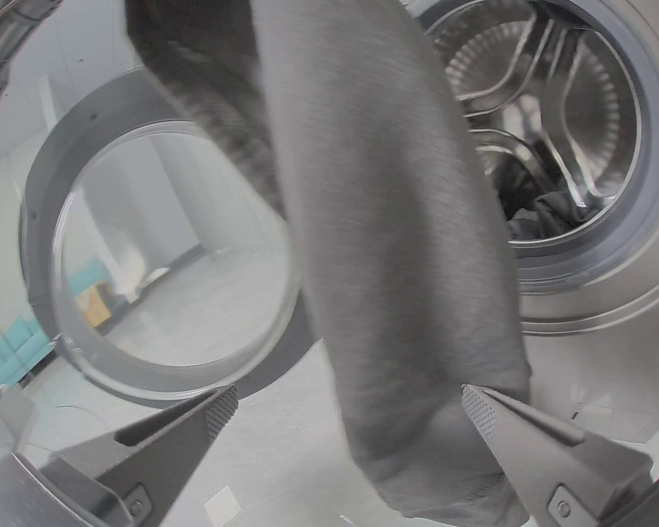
Question: Out of the point at (233, 477) and the point at (563, 317), which one is the farther away? Return JSON.
Answer: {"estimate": "point at (233, 477)"}

Question: How much distance separates the camera from the point at (297, 449) (centimeters)? Return JSON.
Answer: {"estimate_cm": 45.3}

Question: For my depth test, please say which of the point at (288, 408) and the point at (568, 222) is the farther object. Return JSON.
Answer: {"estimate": "point at (288, 408)"}

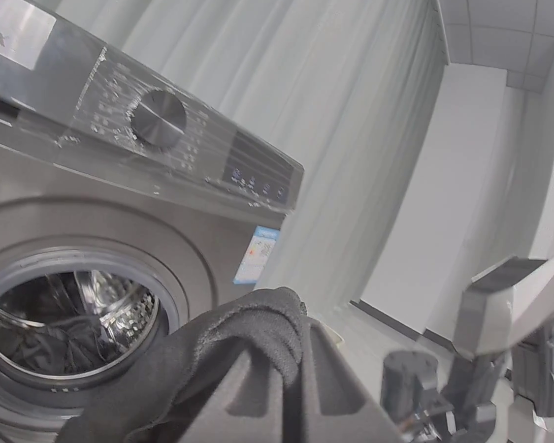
Question: Out of the point at (405, 283) and the point at (98, 26), which one is the farther away? Return JSON.
Answer: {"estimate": "point at (405, 283)"}

Question: How much distance separates the camera from the point at (454, 180) (centimeters)? Return JSON.
Answer: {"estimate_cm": 216.0}

Question: For my depth test, please say which of the point at (344, 148) and the point at (360, 279) is the farther object. Return JSON.
Answer: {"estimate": "point at (360, 279)"}

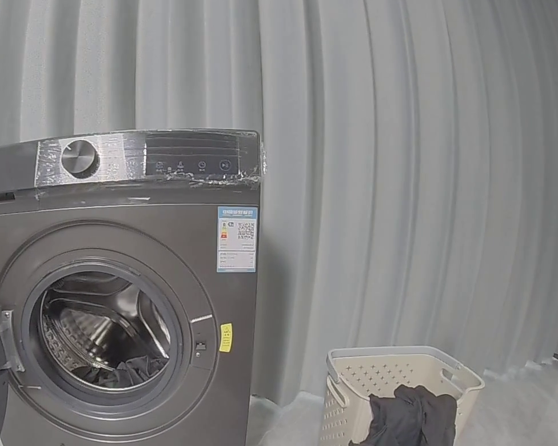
Question: Out of the point at (75, 262) and the point at (327, 421), which one is the farther away? Return JSON.
Answer: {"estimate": "point at (327, 421)"}

Question: How much distance separates the camera from the point at (398, 262) (centimeters)? Return JSON.
Answer: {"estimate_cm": 108.4}

Question: For my depth test, please say which of the point at (256, 153) and the point at (292, 331) is the farther object. Return JSON.
Answer: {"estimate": "point at (292, 331)"}

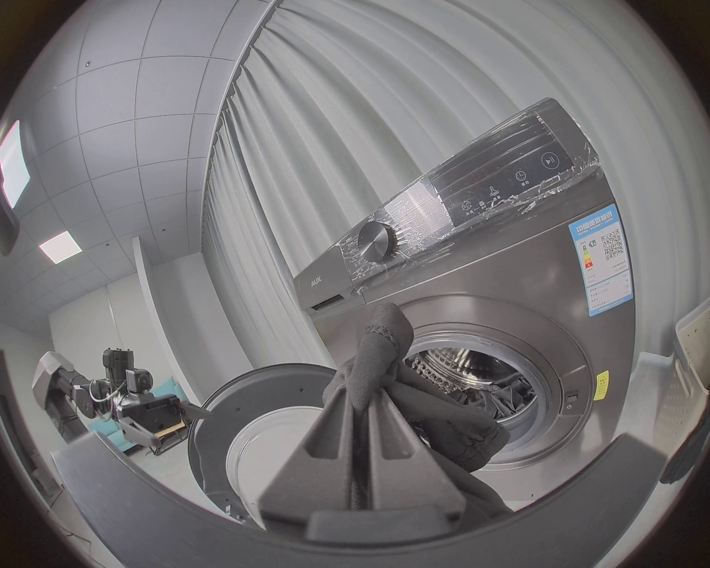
Question: Out of the point at (212, 326) and the point at (284, 267), which one is the farther away? Return JSON.
Answer: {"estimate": "point at (212, 326)"}

Question: How much distance separates the camera from the point at (239, 396) (centimeters)? Return JSON.
Answer: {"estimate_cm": 29.3}

Question: For my depth test, please say which of the point at (248, 426) and the point at (268, 266) is the farther object. Return JSON.
Answer: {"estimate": "point at (268, 266)"}

